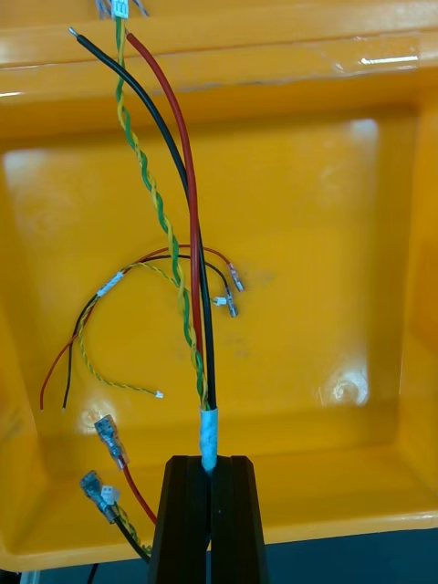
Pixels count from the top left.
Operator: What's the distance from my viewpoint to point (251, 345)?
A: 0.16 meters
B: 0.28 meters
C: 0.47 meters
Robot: B
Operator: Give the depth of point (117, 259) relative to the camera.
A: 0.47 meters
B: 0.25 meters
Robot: B
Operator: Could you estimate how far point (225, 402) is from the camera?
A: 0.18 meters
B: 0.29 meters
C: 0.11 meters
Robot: B
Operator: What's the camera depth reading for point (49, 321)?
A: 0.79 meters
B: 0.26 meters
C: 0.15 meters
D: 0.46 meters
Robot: B
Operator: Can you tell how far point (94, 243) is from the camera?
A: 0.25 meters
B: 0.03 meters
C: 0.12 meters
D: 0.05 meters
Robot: A
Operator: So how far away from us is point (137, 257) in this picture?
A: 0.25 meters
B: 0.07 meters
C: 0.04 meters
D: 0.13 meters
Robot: A
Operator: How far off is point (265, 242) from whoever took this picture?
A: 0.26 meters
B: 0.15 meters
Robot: A
